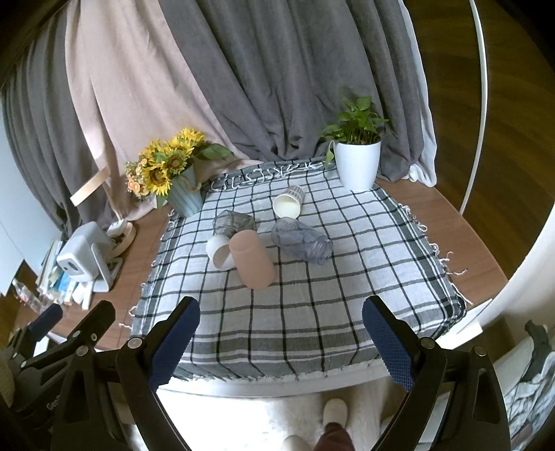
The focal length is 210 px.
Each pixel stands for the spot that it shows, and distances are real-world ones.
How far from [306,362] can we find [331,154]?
494mm

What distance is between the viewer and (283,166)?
28.20 inches

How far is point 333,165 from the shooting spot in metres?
0.70

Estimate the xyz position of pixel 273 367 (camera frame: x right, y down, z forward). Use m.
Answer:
(-0.012, 0.223, 0.322)

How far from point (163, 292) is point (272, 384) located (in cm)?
35.1

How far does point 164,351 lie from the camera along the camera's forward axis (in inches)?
2.83

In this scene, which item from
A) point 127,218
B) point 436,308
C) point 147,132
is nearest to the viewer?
point 436,308

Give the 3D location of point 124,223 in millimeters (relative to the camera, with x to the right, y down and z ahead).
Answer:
(-608, -58, 670)

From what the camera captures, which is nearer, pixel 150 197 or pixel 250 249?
pixel 250 249

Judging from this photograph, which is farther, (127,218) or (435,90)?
(127,218)

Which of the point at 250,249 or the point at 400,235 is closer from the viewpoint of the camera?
the point at 250,249

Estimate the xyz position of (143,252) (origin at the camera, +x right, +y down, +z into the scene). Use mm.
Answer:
(-442, 46, 587)

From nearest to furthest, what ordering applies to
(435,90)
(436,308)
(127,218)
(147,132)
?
1. (436,308)
2. (435,90)
3. (147,132)
4. (127,218)

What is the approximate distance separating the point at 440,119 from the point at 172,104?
2.677ft

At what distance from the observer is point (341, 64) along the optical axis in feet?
1.42

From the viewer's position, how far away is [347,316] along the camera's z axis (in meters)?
0.34

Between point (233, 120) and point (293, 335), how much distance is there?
2.111 feet

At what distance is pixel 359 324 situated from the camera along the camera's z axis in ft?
1.05

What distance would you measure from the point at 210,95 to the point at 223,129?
0.15m

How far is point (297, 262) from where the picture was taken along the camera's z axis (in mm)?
448

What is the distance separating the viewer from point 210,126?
0.62m

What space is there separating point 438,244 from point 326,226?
0.932 ft

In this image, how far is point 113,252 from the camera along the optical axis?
22.91 inches
